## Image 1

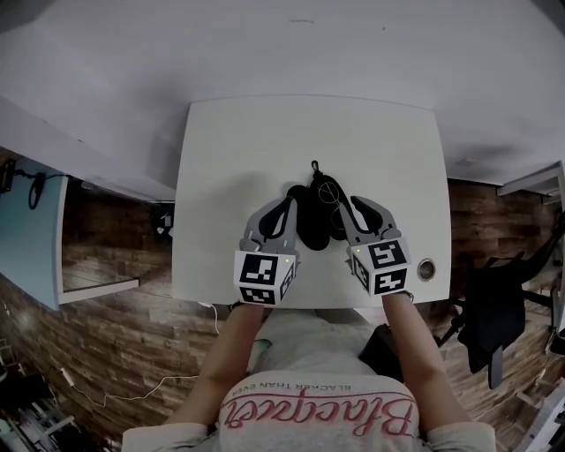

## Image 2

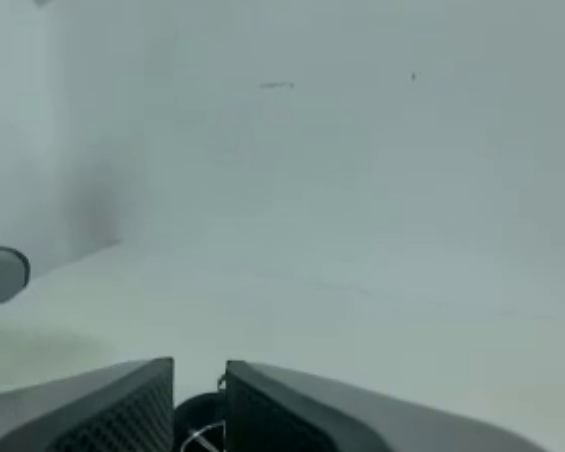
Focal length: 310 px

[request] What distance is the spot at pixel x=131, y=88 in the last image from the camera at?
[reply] 0.48 metres
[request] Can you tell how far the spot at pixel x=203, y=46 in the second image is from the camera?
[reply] 0.42 metres
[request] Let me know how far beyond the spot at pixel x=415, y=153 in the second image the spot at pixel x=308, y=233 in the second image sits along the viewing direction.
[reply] 0.08 metres
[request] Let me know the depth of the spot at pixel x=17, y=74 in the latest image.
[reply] 0.49 metres
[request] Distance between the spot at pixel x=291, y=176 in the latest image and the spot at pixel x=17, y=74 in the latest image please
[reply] 0.67 metres
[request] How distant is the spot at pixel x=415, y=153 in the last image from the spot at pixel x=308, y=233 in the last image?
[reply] 0.18 metres
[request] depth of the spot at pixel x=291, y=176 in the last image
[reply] 0.44 metres
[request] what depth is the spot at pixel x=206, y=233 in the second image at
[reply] 0.51 metres
